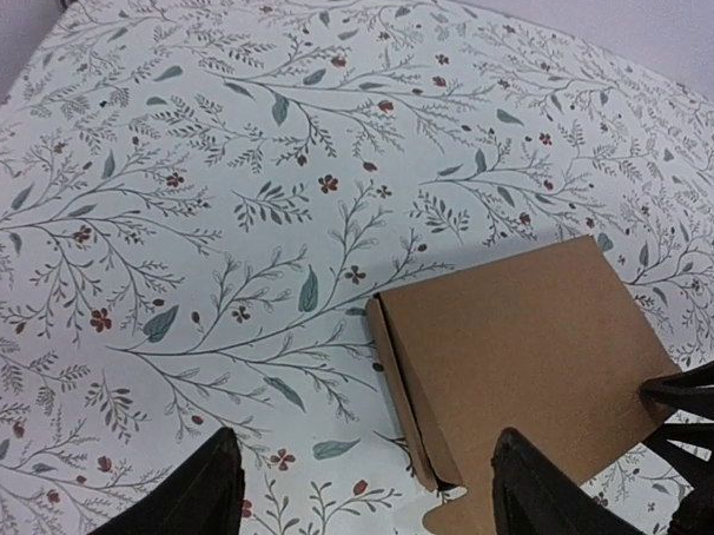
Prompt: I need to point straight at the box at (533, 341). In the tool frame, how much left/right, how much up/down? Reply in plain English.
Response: To line the gripper up with the box at (533, 341) in its own frame, it should move 4.2 inches to the right and 2.7 inches down.

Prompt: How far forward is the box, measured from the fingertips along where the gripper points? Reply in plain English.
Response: The axial distance from the jaws to the box is 5.1 inches.

